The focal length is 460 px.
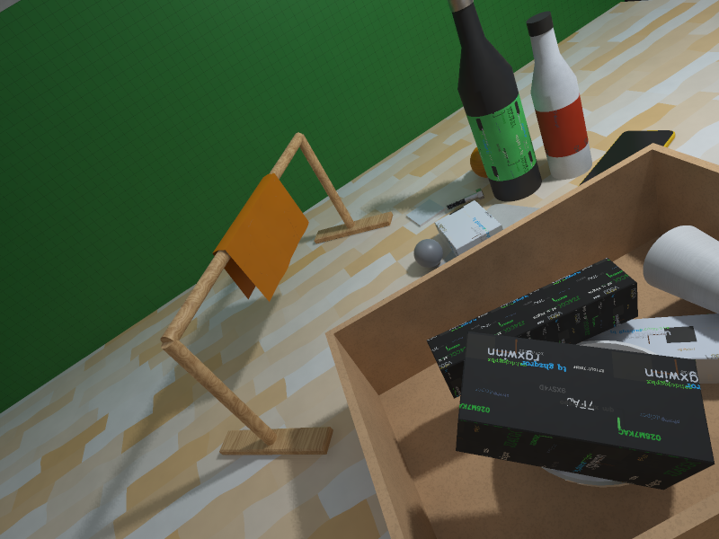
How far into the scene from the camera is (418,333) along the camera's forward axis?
524 mm

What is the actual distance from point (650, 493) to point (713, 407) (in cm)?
9.4

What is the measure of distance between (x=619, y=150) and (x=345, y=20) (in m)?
0.556

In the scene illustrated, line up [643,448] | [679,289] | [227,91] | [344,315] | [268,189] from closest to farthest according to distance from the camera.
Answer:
1. [643,448]
2. [679,289]
3. [268,189]
4. [344,315]
5. [227,91]

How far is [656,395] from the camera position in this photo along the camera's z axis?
0.905ft

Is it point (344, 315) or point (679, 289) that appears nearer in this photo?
point (679, 289)

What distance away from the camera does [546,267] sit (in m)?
0.524

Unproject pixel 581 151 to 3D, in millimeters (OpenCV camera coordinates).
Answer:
(323, -172, 675)

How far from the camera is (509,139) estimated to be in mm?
659

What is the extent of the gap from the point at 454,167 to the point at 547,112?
25.3 centimetres

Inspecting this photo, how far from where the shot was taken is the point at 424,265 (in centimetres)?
67.8

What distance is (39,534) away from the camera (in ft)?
2.139

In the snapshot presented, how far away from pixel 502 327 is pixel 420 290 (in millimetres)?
104

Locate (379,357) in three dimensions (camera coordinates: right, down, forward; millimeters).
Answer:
(23, 99, 526)

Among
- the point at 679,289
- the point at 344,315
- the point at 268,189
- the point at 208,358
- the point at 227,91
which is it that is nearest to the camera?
the point at 679,289

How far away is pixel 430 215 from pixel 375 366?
347 mm

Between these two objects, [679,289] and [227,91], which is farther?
[227,91]

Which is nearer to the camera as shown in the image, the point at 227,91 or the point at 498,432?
the point at 498,432

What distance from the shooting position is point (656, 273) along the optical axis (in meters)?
0.431

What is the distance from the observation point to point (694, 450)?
10.10 inches

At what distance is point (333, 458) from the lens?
524 millimetres

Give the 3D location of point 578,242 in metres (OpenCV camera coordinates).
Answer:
(0.244, -0.031, 0.518)

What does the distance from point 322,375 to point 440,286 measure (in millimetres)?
229
